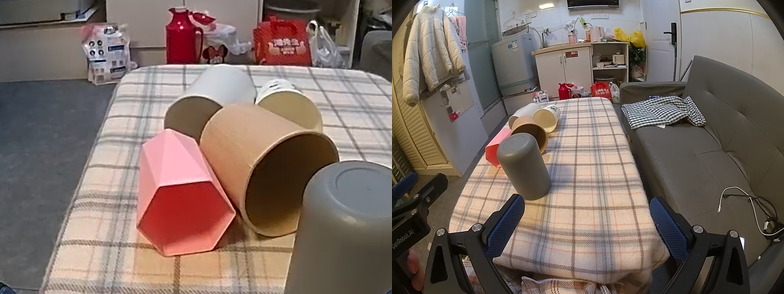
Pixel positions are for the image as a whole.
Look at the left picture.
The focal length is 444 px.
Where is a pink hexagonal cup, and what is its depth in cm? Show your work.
Location: (179, 199)
Edges: (137, 218), (213, 174)
Span in pixels = √((213 − 137)² + (218 − 174)²) = 88 px
True span ≈ 6.1 cm
Distance from the camera = focal length × true span / span in pixels = 444 × 6.1 / 88 = 30.8 cm
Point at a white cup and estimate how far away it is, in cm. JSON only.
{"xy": [207, 101], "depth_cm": 39.7}
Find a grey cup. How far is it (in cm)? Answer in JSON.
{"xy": [348, 256], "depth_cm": 21.1}
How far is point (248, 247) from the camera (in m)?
0.331
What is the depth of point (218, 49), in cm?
179.7
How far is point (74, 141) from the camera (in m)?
1.504
